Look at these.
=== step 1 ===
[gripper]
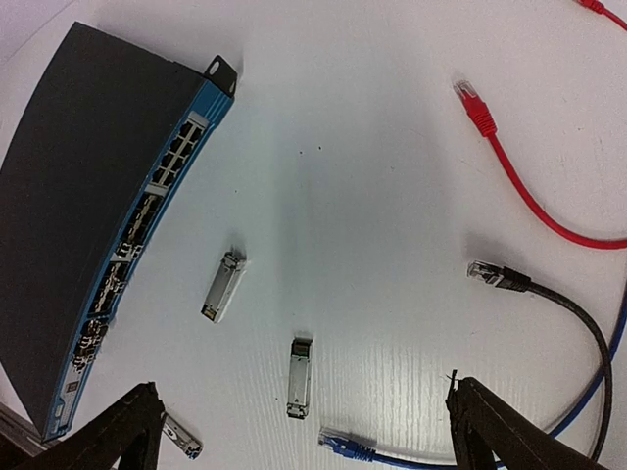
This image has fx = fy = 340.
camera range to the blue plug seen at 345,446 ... 20.7 cm.
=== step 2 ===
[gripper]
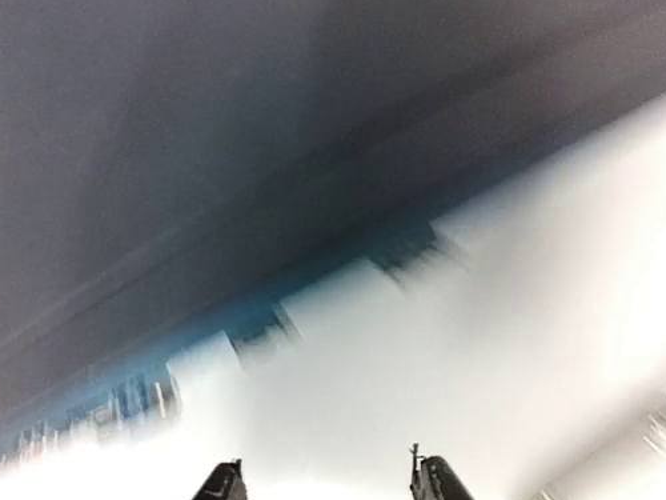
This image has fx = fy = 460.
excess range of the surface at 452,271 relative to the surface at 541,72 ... 4.4 cm.
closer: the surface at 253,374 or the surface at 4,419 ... The surface at 4,419.
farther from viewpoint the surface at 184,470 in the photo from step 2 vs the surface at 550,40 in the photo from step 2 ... The surface at 184,470 in the photo from step 2.
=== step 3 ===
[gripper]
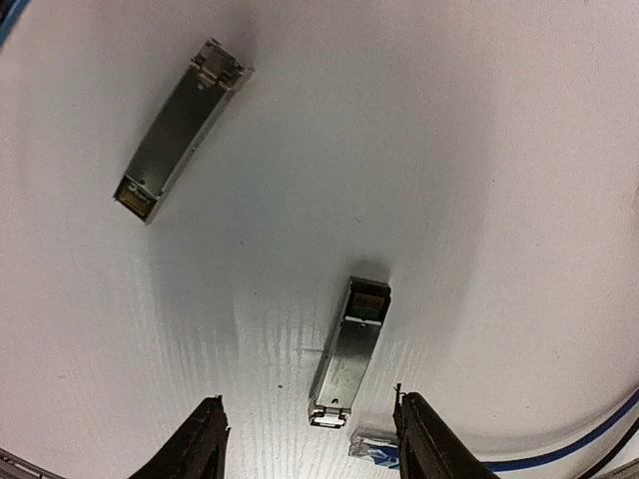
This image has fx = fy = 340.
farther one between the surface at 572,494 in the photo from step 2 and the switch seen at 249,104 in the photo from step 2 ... The surface at 572,494 in the photo from step 2.
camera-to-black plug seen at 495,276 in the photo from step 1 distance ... 18.6 cm.
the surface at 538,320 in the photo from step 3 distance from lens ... 11.5 cm.
